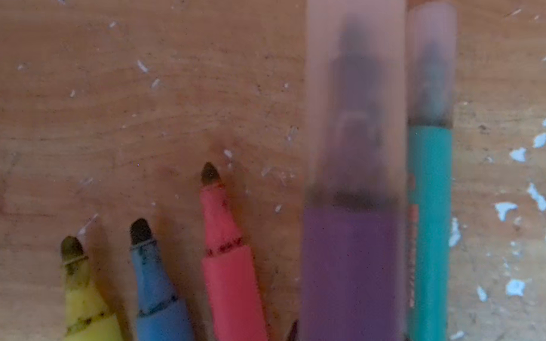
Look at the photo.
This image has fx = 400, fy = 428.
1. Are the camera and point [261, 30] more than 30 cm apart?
no
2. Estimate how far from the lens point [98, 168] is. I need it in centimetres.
15.0
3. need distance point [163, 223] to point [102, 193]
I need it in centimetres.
2.4
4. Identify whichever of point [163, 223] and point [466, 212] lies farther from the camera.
point [163, 223]
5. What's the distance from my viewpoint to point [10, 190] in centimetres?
15.7
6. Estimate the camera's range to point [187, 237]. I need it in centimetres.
14.4
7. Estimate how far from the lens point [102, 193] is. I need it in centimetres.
15.0
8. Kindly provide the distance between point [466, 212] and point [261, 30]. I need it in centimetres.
8.9
